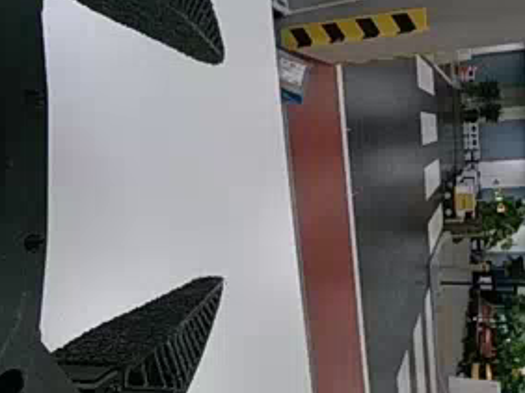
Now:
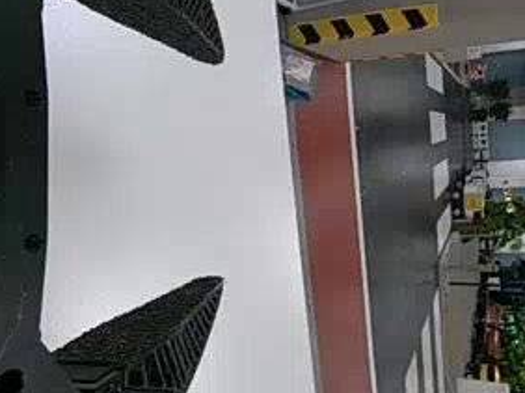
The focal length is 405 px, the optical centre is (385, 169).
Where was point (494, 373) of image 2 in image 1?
[486, 371]
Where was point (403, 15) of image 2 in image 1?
[392, 19]
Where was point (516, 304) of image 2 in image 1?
[508, 303]
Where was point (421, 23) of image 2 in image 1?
[410, 26]
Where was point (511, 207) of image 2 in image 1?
[501, 207]
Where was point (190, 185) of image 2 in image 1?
[199, 183]
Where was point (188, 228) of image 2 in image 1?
[198, 221]
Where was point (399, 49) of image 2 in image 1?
[389, 51]
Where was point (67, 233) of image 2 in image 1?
[100, 223]
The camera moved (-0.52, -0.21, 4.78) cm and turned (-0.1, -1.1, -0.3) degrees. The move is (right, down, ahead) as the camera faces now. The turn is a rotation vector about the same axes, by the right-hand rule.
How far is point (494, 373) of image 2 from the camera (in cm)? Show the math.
In image 1: (486, 371)
Lens distortion: small
Corrected for the turn = (486, 371) rotated by (0.1, 1.1, 0.3) degrees = (493, 372)
Disparity in x = 493 - 494 = -1 px, too small to triangulate
Depth by eye ≈ 923.4 cm
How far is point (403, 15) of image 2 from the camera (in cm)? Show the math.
In image 1: (392, 19)
Lens distortion: small
Corrected for the turn = (392, 19) rotated by (0.1, 1.1, 0.3) degrees = (401, 18)
Disparity in y = 18 - 15 = 3 px, too small to triangulate
Depth by eye ≈ 199.3 cm
